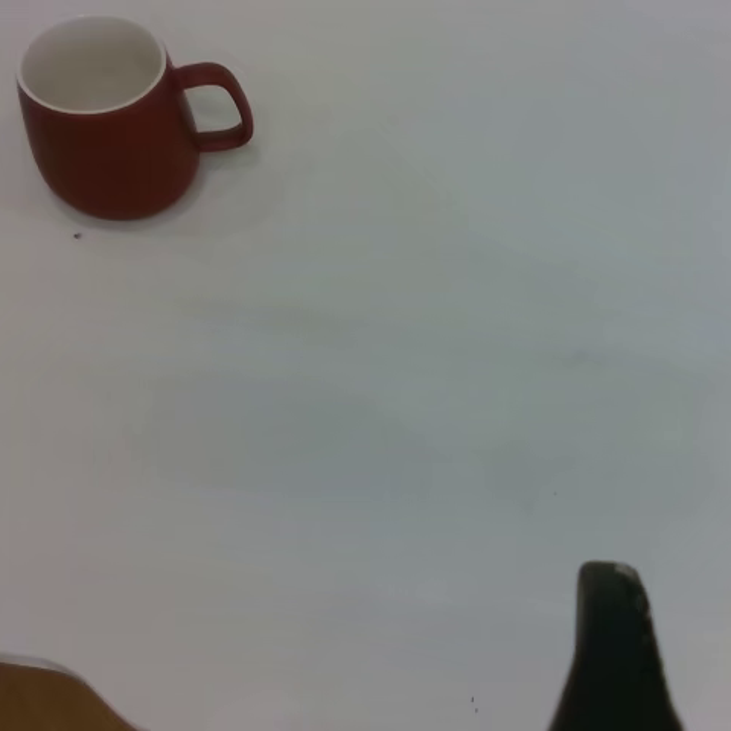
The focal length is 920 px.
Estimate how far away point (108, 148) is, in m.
0.509
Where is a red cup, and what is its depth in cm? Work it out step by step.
Position in the image: (102, 137)
Edges: (41, 174), (173, 63)
Size in pixels = sqrt((173 - 41)^2 + (174 - 63)^2) = 172 px
Actual size ≈ 10.2 cm
Depth = focal length * actual size / size in pixels = 920 * 10.2 / 172 = 54.6 cm
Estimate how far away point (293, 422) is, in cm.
51.0
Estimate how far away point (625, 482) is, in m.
0.506
